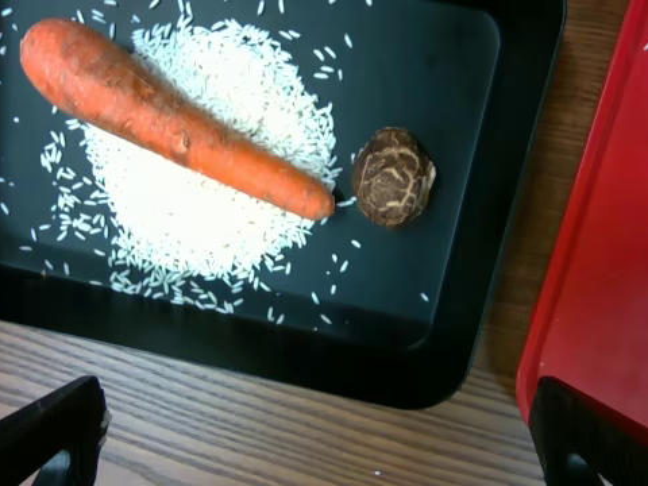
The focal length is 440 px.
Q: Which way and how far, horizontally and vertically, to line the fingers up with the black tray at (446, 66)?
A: 2.2 inches to the right, then 2.3 inches up.
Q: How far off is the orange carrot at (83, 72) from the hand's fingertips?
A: 6.4 inches.
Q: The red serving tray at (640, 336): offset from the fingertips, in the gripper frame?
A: 6.2 inches to the right, then 2.5 inches down, then 4.0 inches forward.
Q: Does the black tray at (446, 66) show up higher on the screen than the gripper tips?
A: Yes.
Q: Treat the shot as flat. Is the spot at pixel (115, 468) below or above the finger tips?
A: Below.
